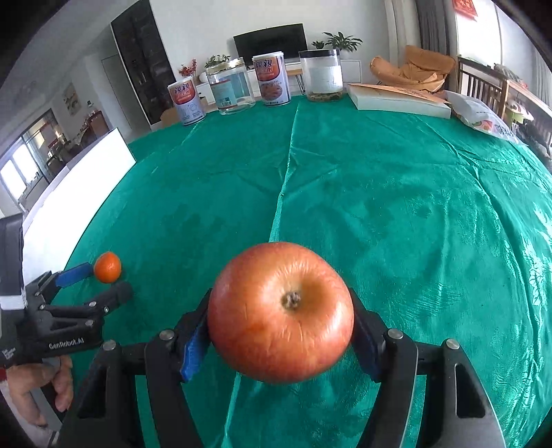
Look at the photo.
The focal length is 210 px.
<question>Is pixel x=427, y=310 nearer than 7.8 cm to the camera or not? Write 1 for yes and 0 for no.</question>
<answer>0</answer>
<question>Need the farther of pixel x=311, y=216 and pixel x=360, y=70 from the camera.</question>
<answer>Pixel x=360, y=70</answer>
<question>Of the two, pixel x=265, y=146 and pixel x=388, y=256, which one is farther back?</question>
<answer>Pixel x=265, y=146</answer>
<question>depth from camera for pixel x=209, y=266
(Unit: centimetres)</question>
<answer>16.1 cm</answer>
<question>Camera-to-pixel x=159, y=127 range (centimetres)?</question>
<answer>256.5 cm</answer>
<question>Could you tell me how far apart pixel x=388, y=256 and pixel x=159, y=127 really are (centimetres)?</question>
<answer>354.1 cm</answer>
